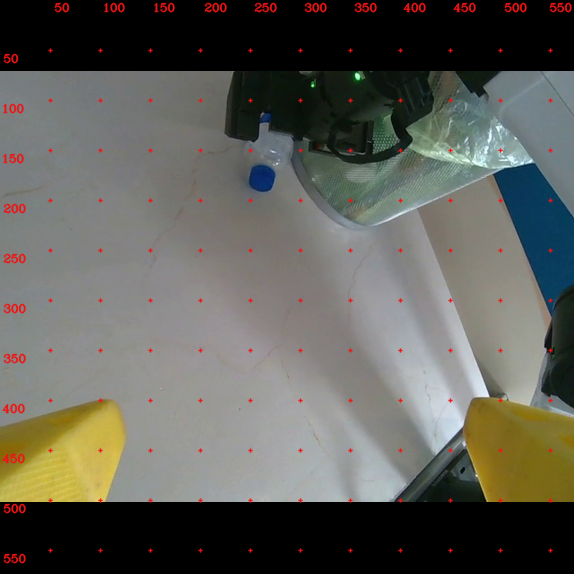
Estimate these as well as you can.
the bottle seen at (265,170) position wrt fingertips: 31 mm left / 14 mm up / 369 mm forward
